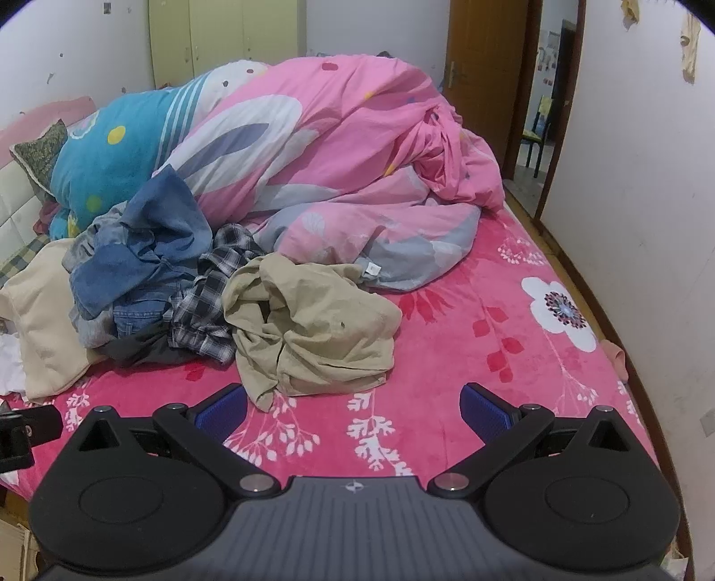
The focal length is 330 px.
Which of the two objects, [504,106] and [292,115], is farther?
[504,106]

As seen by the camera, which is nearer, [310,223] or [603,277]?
[310,223]

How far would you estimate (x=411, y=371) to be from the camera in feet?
1.99

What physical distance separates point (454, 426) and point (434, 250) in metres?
0.41

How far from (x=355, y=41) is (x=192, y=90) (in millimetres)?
1973

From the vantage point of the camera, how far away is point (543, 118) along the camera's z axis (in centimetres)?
260.5

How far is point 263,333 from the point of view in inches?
23.82

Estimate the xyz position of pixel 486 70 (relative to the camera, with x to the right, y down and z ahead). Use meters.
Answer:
(0.955, -1.681, 1.820)

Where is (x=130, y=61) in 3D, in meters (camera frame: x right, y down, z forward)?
(-1.405, -1.551, 1.336)

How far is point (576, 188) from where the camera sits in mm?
1506

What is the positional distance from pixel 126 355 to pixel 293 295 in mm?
363

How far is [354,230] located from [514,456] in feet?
2.14

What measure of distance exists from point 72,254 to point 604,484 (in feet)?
2.94

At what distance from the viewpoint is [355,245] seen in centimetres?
69.0

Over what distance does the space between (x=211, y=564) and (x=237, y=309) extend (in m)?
0.61

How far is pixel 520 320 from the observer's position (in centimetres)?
69.7

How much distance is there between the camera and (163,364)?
0.60 meters

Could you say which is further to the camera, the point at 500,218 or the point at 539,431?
the point at 500,218

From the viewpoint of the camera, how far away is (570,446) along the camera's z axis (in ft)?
0.21

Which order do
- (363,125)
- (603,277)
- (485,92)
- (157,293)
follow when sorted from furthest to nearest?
(485,92), (603,277), (363,125), (157,293)

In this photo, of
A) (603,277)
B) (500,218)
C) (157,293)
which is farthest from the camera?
(603,277)

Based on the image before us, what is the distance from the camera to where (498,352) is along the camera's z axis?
637 millimetres

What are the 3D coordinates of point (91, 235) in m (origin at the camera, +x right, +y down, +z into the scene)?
(-0.612, -0.168, 0.601)
